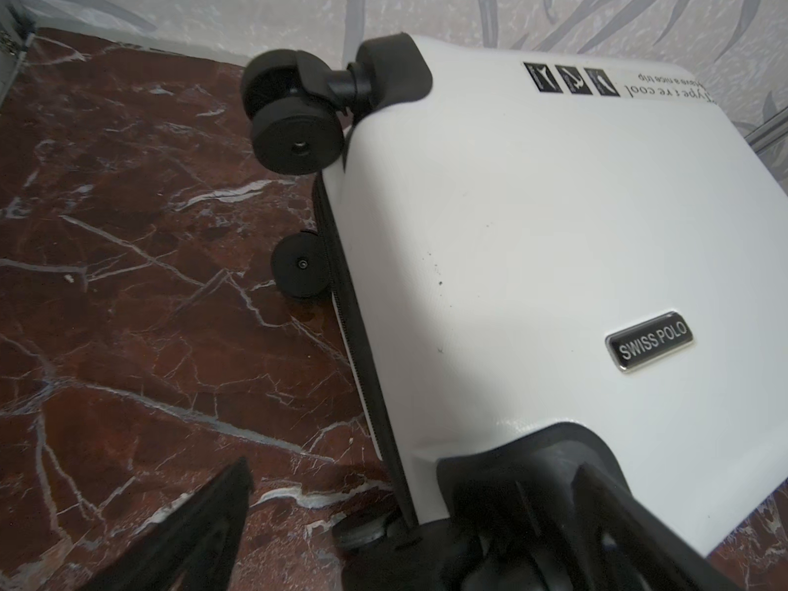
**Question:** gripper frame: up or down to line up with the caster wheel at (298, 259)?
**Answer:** down

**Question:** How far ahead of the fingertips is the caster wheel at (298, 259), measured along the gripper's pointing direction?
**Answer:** ~23.1 cm

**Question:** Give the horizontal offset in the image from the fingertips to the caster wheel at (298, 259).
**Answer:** 10.1 cm left

